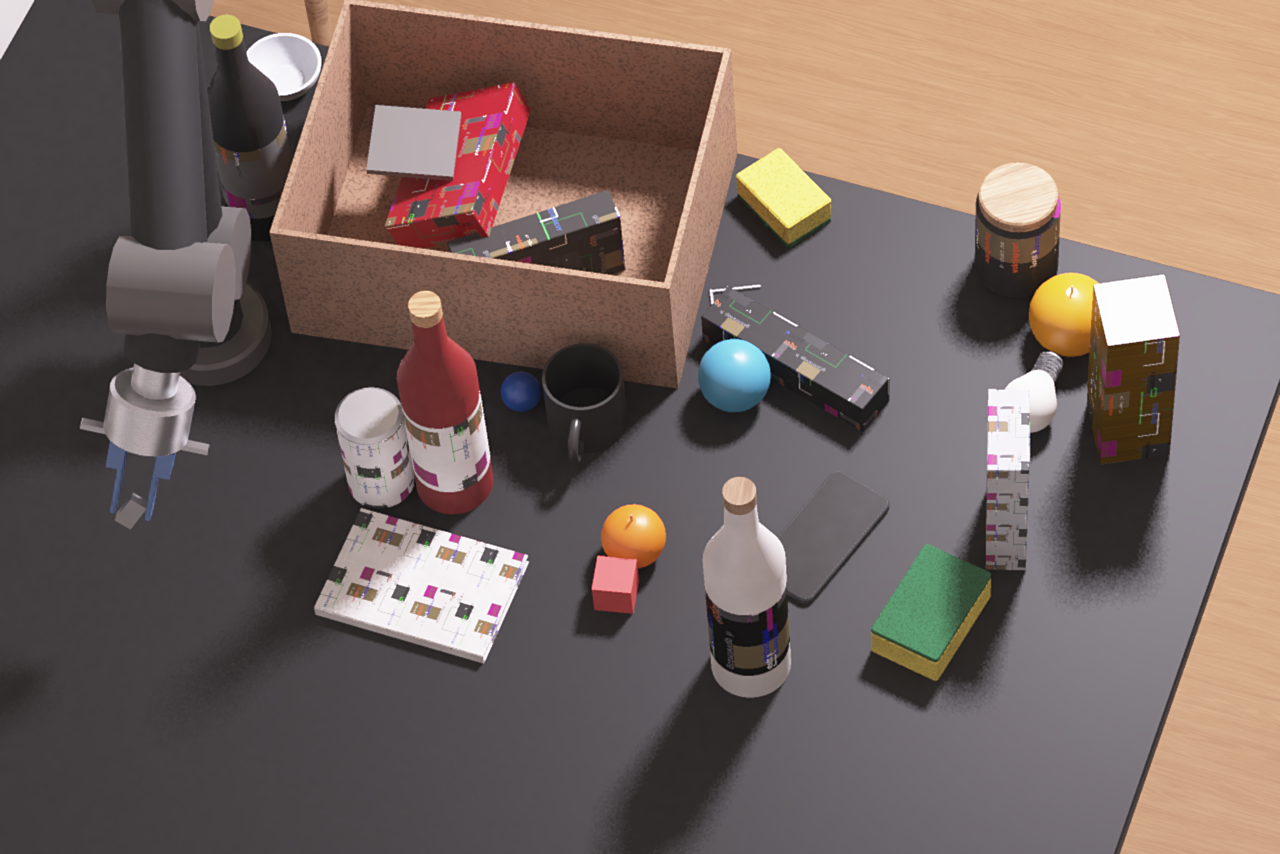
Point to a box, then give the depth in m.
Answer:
(475, 171), 4.223 m

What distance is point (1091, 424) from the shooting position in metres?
4.152

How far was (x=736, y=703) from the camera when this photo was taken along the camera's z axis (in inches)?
157.52

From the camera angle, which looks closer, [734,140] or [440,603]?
[440,603]

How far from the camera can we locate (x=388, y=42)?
4328 mm

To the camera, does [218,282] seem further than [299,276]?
No

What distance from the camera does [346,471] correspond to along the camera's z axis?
13.517ft

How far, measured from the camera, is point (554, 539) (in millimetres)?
4116

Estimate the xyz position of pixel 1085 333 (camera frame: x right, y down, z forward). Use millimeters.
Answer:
(438, -92, 4148)

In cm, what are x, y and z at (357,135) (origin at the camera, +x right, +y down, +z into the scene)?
(-29.4, -30.4, 440.0)

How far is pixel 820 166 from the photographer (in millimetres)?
5350

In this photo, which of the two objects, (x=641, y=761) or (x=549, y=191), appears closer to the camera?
(x=641, y=761)

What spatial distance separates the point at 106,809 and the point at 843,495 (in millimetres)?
772

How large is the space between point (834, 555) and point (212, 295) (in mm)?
677

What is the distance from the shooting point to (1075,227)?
207.62 inches

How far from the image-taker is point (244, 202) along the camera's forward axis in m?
4.286

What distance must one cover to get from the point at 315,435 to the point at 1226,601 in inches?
50.35

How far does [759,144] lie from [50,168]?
1.238m

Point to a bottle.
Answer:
[746, 598]
